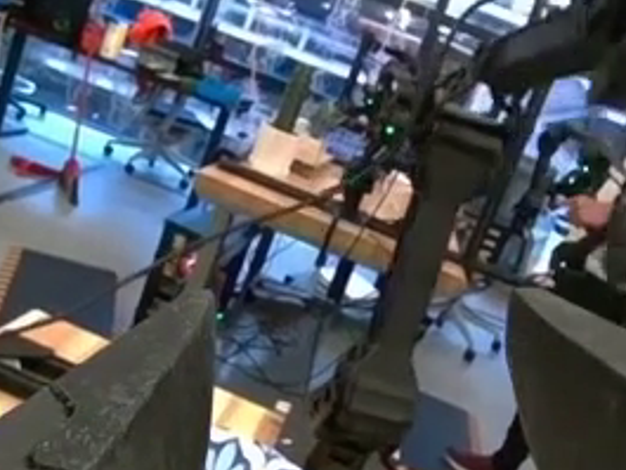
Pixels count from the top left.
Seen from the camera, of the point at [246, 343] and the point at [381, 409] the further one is the point at [246, 343].
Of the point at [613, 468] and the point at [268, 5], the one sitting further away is the point at [268, 5].
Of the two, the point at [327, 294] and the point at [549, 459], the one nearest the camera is the point at [549, 459].
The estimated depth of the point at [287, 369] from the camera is 3.0 m.
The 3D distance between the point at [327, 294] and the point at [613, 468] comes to 3.5 m.
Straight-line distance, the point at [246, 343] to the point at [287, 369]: 0.2 m.
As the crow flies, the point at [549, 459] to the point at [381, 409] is 0.6 m.
